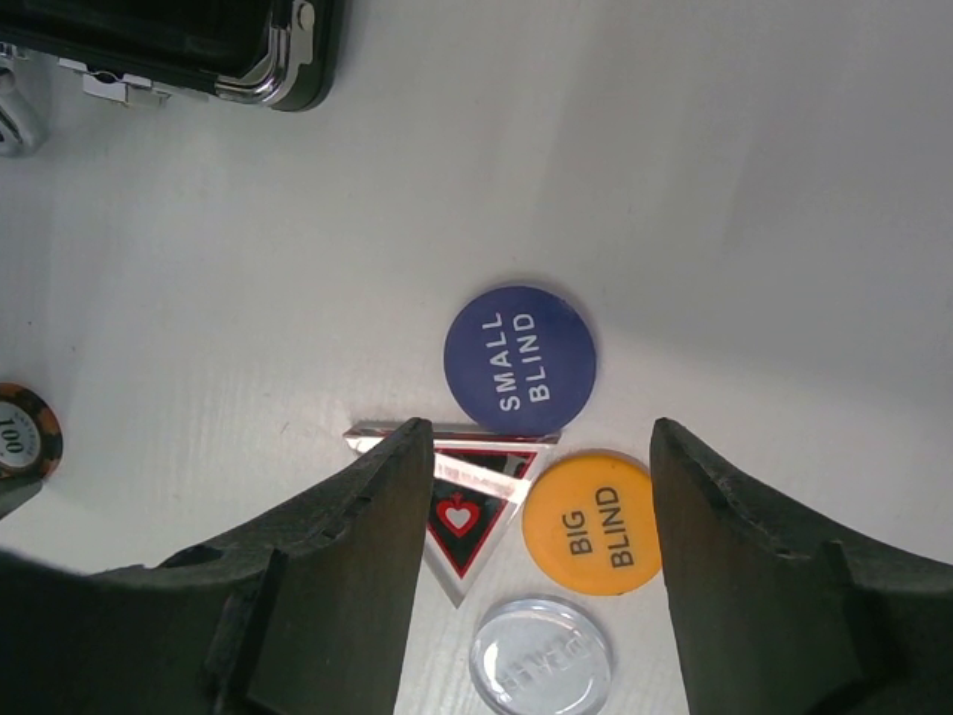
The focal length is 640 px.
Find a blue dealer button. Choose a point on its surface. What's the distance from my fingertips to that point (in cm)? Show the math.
Where the fingertips would meet: at (542, 430), depth ≈ 14.9 cm
Blue dealer button: at (518, 353), depth ≈ 19.7 cm
Ahead = object depth - fingertip depth = 19.7 - 14.9 = 4.8 cm
Right of the fingertips ≈ -0.8 cm
Down from the fingertips ≈ -1.8 cm
Distance = √(ahead² + right² + down²) = √(4.8² + (-0.8)² + (-1.8)²) = 5.2 cm
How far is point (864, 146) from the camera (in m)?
0.170
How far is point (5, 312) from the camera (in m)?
0.230
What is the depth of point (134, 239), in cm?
21.4
